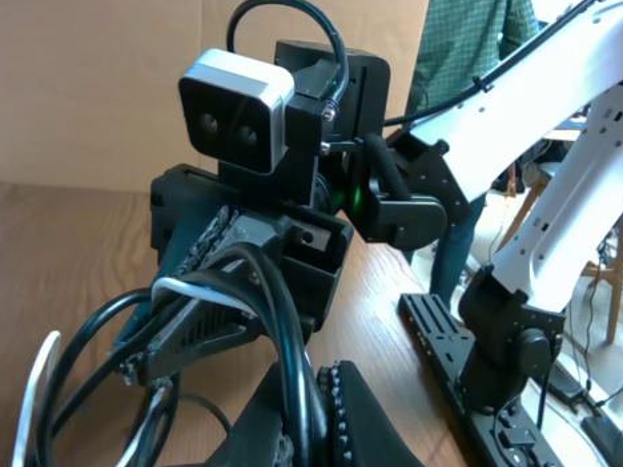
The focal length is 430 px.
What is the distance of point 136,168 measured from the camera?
0.857 metres

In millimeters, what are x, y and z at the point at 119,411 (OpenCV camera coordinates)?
(-189, 175, 424)

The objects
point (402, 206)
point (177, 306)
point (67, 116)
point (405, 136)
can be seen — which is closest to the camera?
point (177, 306)

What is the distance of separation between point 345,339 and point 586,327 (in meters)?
2.002

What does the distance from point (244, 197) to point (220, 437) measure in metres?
0.300

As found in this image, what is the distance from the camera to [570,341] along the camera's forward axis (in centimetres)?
196.8

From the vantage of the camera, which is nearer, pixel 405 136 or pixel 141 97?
pixel 405 136

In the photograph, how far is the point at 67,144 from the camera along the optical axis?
0.815m

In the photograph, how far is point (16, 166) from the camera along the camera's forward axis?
2.703ft

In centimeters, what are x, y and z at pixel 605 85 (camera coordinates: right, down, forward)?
(20.1, -10.1, 29.1)

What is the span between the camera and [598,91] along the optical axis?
29.2 cm

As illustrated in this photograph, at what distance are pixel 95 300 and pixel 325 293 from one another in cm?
46.4

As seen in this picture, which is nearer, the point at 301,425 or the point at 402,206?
the point at 301,425

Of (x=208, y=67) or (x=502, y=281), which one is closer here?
(x=208, y=67)

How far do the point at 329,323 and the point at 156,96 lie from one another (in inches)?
20.84

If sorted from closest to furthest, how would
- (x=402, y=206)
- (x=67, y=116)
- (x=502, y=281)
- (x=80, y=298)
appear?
(x=402, y=206), (x=502, y=281), (x=80, y=298), (x=67, y=116)

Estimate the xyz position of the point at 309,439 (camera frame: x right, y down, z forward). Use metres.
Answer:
(0.000, 0.035, 0.073)

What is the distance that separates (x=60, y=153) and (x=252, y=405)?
2.957 ft

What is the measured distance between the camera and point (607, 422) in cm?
152.4

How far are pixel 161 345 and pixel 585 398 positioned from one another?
1.938 m

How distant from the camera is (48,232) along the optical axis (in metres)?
0.700

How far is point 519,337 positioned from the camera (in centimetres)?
39.0

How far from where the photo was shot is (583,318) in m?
2.139
